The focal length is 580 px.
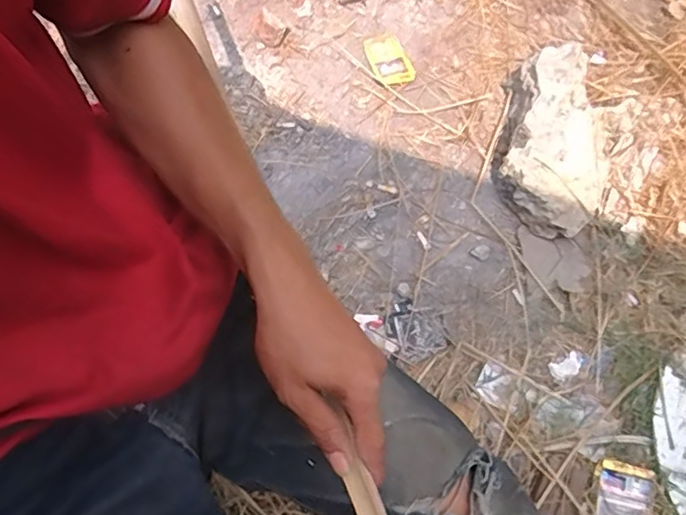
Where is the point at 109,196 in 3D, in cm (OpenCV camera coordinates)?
(-17.1, -4.5, 43.3)

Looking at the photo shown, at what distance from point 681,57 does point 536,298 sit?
539mm

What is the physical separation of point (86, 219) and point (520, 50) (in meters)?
0.874

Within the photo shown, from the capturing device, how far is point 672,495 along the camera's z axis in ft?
2.457

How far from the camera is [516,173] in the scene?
0.881 meters

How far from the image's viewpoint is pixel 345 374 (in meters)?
0.367

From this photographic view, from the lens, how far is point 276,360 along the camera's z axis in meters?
0.374

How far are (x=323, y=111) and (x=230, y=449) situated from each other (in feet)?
2.052

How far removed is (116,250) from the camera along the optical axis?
41.8 centimetres

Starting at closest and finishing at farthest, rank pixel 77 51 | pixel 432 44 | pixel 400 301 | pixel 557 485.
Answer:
pixel 77 51, pixel 557 485, pixel 400 301, pixel 432 44

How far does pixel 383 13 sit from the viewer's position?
1047 mm

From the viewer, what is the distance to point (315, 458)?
1.678 feet

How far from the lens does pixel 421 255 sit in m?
0.898

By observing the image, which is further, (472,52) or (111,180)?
(472,52)

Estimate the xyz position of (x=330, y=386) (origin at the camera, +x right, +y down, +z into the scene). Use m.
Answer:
(-0.007, 0.081, 0.367)

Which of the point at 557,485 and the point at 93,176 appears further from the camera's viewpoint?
the point at 557,485

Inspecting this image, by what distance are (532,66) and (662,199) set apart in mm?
309

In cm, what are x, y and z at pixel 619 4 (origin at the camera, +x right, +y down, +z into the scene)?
(51.5, -47.0, 108.7)

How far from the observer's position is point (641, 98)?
99.9 cm

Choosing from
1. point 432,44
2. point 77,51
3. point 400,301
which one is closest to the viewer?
point 77,51

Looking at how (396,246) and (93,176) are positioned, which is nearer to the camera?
(93,176)

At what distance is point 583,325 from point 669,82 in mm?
481

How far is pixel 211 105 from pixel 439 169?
23.86 inches
